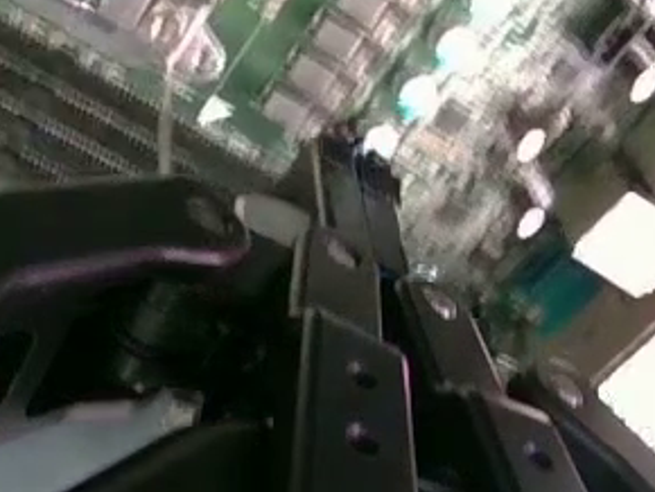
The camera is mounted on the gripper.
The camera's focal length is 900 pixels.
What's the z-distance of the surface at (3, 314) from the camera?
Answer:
around 83 millimeters
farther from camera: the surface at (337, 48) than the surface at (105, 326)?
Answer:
yes
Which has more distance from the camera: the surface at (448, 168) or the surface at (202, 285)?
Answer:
the surface at (448, 168)
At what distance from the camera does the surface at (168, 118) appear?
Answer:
around 216 millimeters
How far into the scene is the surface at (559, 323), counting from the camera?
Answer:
around 240 millimeters
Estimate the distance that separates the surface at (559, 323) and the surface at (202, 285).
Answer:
around 154 millimeters
